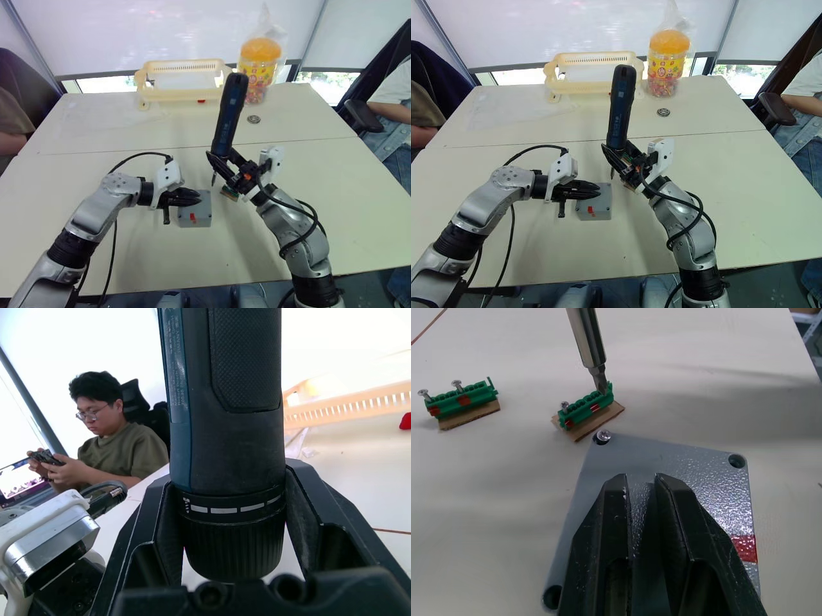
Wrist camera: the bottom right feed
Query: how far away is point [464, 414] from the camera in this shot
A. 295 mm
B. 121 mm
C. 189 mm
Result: C. 189 mm
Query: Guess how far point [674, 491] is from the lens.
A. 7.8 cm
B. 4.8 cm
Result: A. 7.8 cm
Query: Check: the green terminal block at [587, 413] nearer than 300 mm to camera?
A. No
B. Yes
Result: B. Yes
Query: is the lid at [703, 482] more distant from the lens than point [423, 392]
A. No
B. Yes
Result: A. No
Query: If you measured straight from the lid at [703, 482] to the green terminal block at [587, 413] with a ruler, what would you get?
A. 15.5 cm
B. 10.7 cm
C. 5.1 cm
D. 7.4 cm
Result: B. 10.7 cm
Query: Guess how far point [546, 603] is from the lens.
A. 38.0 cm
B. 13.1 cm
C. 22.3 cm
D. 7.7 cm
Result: D. 7.7 cm
